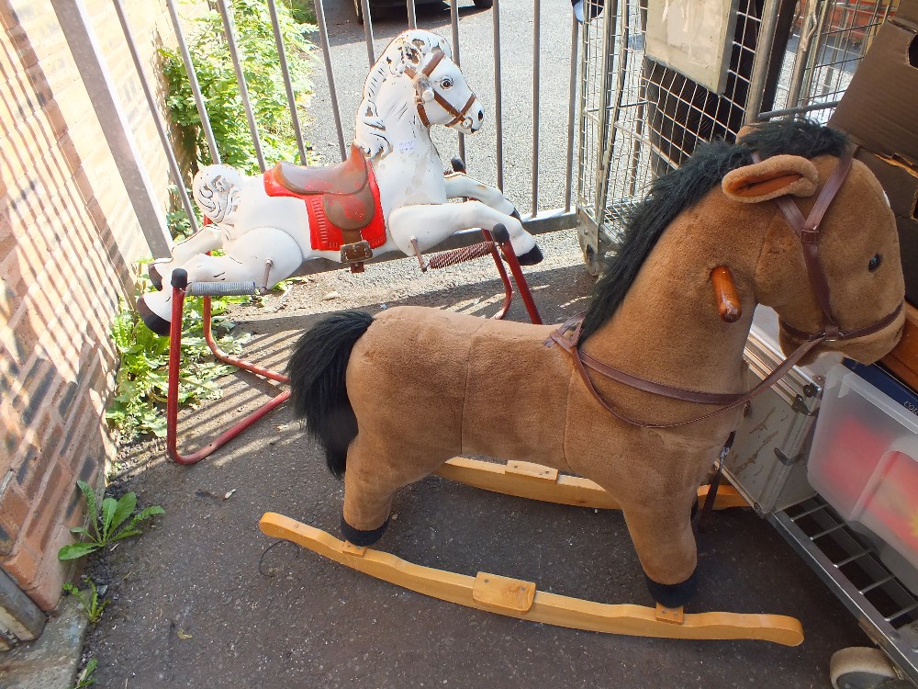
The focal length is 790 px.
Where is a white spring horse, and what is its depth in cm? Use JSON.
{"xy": [347, 187], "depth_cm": 145.2}
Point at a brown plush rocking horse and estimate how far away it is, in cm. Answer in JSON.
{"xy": [615, 369], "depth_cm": 102.8}
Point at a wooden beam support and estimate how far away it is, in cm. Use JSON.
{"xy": [534, 601], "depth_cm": 127.3}
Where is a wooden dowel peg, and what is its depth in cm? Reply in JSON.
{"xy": [726, 294], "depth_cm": 90.6}
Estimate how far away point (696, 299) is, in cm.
94.6
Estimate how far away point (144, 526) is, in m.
1.496
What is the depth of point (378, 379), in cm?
111.7
